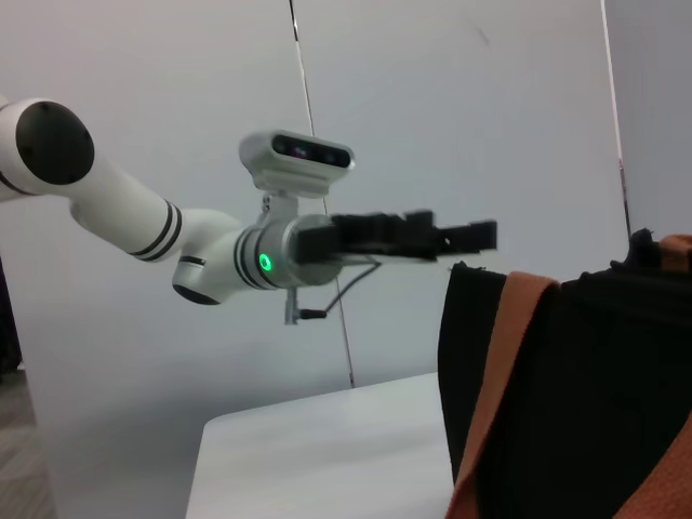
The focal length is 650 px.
Prompt: Compute the depth of the point at (114,469) in camera coordinates.
Response: The point at (114,469) has a depth from the camera of 83.0 centimetres.

Prompt: For this image, determine the depth of the point at (132,168).
Response: By my estimate, the point at (132,168) is 79.8 centimetres from the camera.

Prompt: How far does the camera sit from the point at (549,389)?
Response: The estimated depth of the point at (549,389) from the camera is 27.3 centimetres.

Prompt: Is the point at (298,429) or is the point at (624,49) the farther one from the camera?
Response: Ranking the point at (298,429) and the point at (624,49) by depth, the farther comes out as the point at (624,49).

